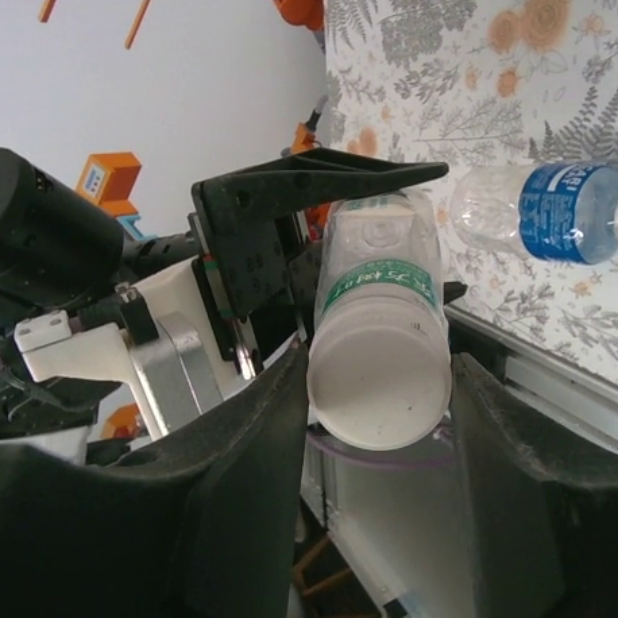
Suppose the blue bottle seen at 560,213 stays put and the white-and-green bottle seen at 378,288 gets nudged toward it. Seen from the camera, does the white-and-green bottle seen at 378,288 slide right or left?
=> right
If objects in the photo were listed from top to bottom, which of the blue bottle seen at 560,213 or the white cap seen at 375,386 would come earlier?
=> the blue bottle
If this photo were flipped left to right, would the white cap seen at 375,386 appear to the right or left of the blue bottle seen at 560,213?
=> right
